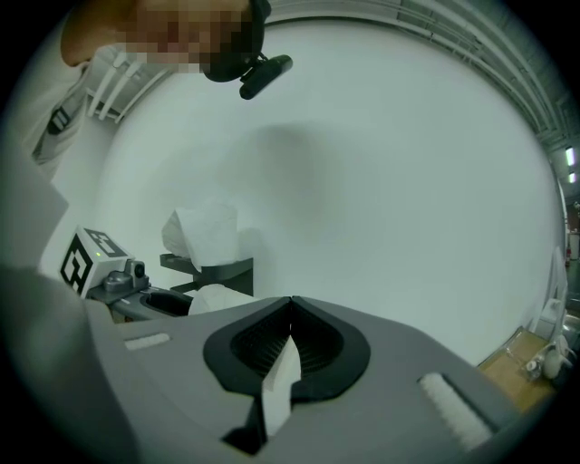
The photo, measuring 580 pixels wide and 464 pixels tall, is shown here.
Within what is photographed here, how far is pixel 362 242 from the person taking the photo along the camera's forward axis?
234 millimetres

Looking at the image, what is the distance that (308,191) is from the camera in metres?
0.26

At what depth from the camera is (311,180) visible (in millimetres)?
258

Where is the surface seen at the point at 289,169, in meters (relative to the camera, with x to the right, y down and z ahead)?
(-0.004, -0.122, 0.266)

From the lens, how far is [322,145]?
10.17 inches

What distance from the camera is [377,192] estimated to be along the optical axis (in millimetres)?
234

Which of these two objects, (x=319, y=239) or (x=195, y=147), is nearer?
(x=319, y=239)

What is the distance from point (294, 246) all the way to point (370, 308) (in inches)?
7.61

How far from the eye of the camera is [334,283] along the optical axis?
23.8 centimetres

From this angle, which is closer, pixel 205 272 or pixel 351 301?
pixel 205 272

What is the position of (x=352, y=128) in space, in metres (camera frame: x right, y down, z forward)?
(0.135, -0.226, 0.249)

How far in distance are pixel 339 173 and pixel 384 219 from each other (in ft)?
0.41

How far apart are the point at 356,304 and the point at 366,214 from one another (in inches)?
6.79

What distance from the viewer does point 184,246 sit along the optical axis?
214 mm

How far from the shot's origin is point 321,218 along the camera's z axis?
0.25 metres

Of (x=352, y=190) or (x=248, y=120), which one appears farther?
(x=248, y=120)

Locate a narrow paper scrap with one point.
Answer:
(278, 390)

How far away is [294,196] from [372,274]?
21.0 cm
